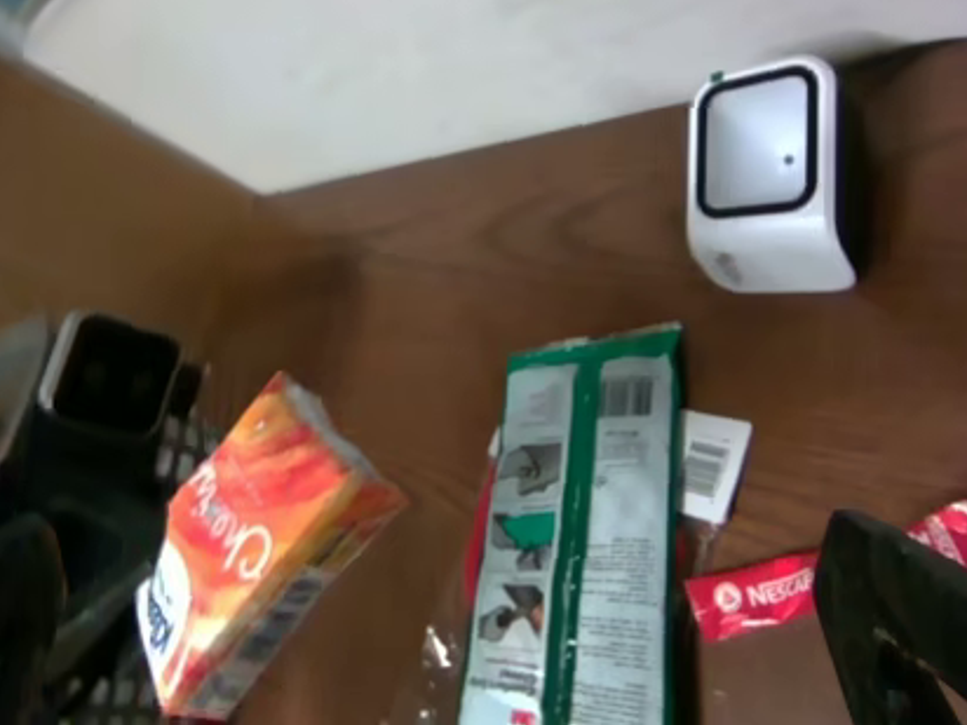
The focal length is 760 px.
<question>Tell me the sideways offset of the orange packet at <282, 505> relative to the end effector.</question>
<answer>0.035 m to the left</answer>
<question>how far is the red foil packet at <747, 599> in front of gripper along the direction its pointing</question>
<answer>approximately 0.237 m</answer>
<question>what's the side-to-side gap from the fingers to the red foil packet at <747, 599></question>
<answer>0.174 m to the right</answer>
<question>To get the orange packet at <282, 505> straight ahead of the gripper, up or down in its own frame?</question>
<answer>down</answer>
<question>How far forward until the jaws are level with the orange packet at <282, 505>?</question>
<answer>approximately 0.074 m</answer>
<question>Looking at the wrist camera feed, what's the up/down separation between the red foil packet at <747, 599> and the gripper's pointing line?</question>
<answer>0.248 m down</answer>
